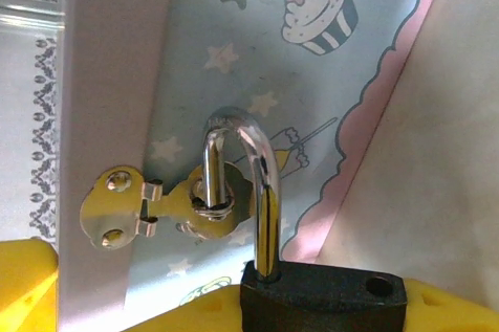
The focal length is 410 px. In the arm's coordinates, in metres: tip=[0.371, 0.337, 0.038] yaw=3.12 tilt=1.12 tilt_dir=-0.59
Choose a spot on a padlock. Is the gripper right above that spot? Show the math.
Padlock: at (323, 325)
Where the gripper would land: (396, 289)
Gap right in the image ≈ 0.016 m, ignoring height (the point only appears left of the landing spot because of the viewpoint)
Gap up in the image ≈ 0.001 m
Image right, in the arm's axes = (cos(yaw), sin(yaw)) = (cos(3.12), sin(3.12)) = (-1.000, 0.022)
Image up, in the arm's axes = (-sin(yaw), cos(yaw)) = (-0.022, -1.000)
Move = gap right * image right + gap up * image up = 0.016 * (-1.000, 0.022) + 0.001 * (-0.022, -1.000) = (-0.016, -0.001) m
New position = tip + move = (0.371, 0.337) + (-0.016, -0.001) = (0.355, 0.336) m
Distance to move = sqrt((-0.016)^2 + (-0.001)^2) = 0.016 m
Lined up (within 0.02 m)? 0.016 < 0.02, so yes
